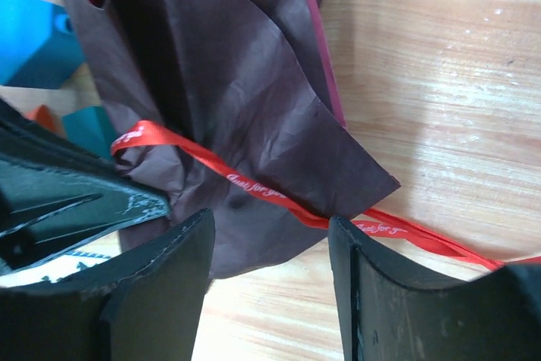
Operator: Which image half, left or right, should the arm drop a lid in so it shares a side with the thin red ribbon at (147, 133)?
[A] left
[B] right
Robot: A
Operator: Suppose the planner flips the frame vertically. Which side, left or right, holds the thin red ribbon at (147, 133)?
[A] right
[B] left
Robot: B
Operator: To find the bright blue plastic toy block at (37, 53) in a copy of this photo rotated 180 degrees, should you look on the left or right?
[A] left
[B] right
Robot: B
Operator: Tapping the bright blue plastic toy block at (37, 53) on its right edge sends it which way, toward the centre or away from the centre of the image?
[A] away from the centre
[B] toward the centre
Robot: A
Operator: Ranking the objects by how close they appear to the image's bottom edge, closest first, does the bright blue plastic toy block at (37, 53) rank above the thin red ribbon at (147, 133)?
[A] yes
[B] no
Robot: B
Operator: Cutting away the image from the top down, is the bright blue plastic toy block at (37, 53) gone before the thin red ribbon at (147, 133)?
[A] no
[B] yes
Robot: B
